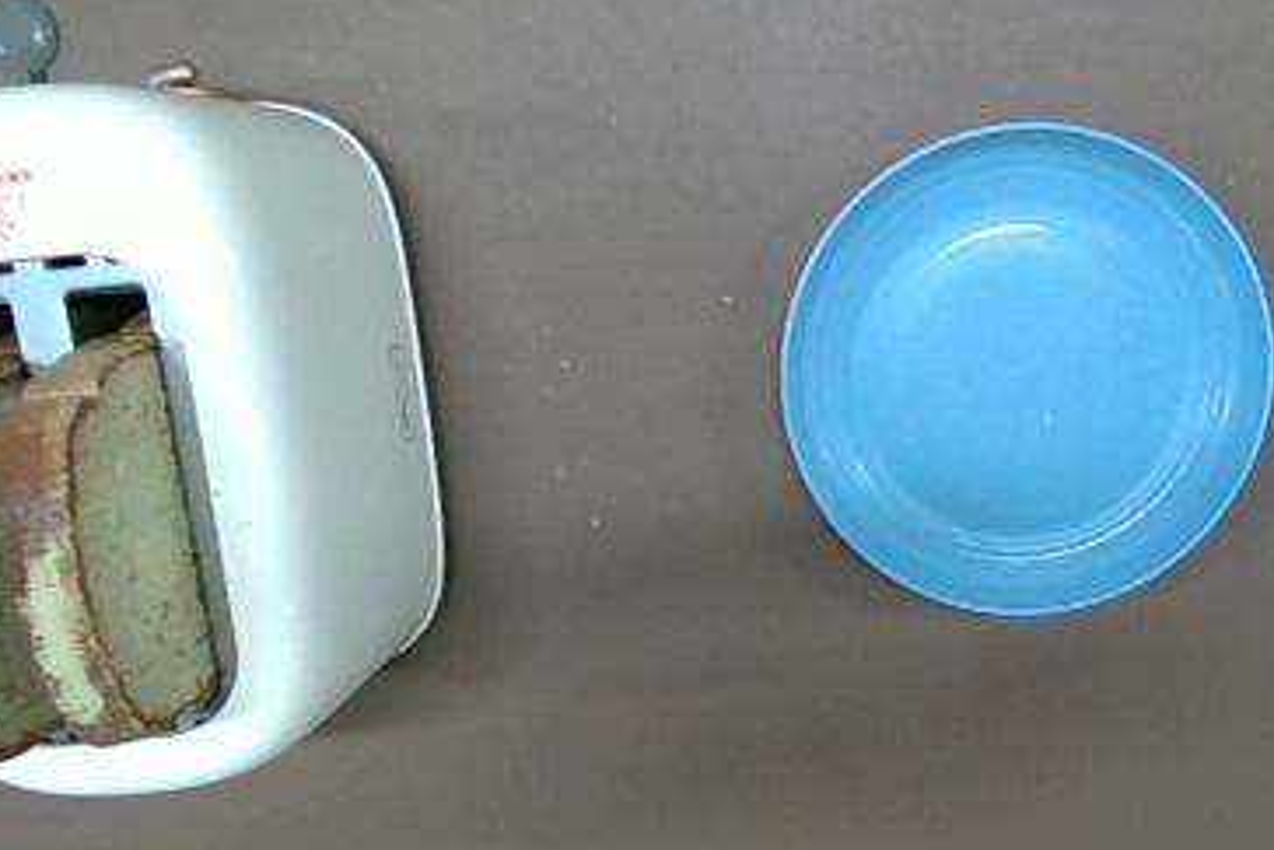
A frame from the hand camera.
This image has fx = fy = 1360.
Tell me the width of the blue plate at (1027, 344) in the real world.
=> 19.9 cm
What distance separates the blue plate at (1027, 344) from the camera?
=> 56.2 cm
